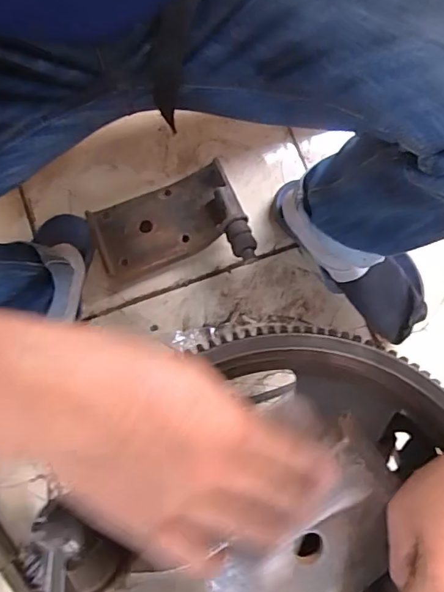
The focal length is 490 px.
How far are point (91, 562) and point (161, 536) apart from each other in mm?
109

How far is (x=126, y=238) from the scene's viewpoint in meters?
0.689

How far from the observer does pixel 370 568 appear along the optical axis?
32.3cm

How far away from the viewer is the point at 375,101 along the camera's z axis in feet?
0.960

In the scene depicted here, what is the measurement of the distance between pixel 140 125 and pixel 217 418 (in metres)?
0.609

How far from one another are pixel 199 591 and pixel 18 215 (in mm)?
578

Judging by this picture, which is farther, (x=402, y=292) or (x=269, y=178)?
(x=269, y=178)

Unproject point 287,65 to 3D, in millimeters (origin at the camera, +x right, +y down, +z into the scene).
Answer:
(47, -166, 339)

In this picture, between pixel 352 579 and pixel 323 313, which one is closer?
pixel 352 579

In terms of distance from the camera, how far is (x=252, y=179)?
2.329 feet

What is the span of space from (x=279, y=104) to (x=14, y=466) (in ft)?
1.886

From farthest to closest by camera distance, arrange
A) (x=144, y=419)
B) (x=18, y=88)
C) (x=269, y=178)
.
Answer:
(x=269, y=178) > (x=18, y=88) > (x=144, y=419)

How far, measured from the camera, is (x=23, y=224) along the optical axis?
0.719 meters

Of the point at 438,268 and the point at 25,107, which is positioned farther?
the point at 438,268

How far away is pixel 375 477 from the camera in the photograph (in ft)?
1.023

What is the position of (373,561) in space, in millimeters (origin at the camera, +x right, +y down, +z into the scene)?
(98, 169, 322)

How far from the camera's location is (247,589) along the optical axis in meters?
0.303

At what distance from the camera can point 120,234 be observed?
689mm

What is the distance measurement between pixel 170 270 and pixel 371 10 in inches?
18.92

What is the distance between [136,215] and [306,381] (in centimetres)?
42.3

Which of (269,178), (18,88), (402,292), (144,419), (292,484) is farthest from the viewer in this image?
(269,178)

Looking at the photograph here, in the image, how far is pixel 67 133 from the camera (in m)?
0.437

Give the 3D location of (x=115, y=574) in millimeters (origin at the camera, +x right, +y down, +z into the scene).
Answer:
(-63, 165, 308)
